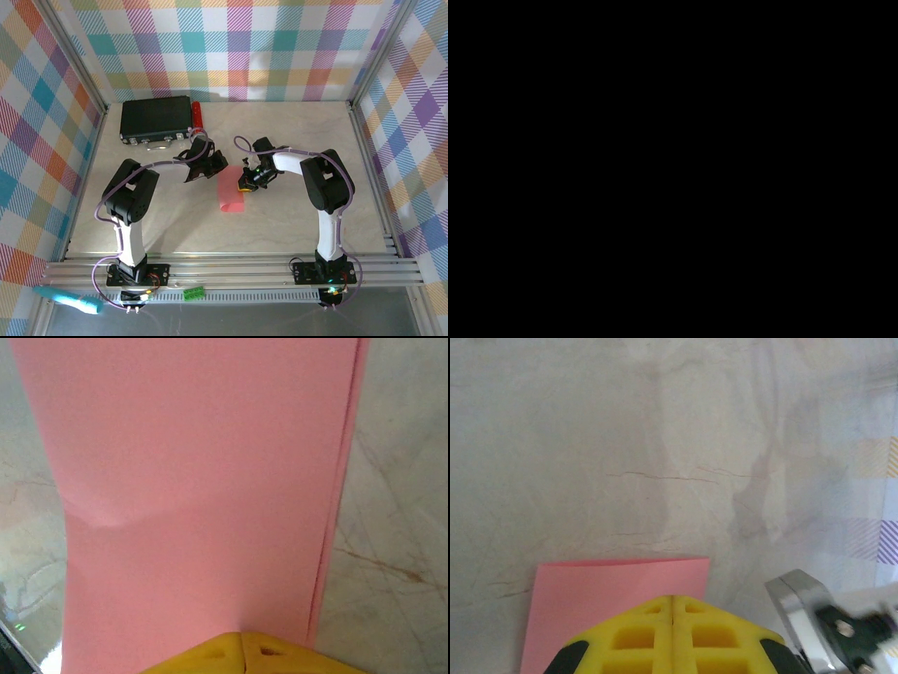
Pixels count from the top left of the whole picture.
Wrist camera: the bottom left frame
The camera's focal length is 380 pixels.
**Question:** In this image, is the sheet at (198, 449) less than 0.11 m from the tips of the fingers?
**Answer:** Yes.

